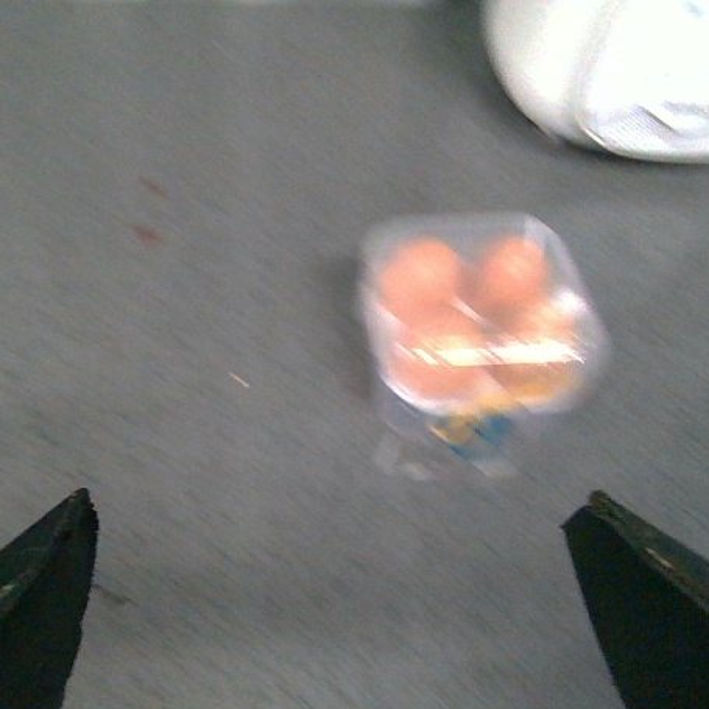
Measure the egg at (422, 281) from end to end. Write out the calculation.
Real span ≈ 3.5 cm
Endpoints: (392, 259), (449, 302)
Span in the image = √((449 - 392)² + (302 - 259)²) = 71 px
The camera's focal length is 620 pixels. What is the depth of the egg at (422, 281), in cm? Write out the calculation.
Distance = focal length · real span / span in the image = 620 · 3.5 / 71 = 30.6 cm
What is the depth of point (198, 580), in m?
0.266
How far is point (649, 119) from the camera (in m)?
0.411
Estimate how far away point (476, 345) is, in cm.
27.8
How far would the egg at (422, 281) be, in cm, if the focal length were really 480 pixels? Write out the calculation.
Distance = focal length · real span / span in the image = 480 · 3.5 / 71 = 23.7 cm
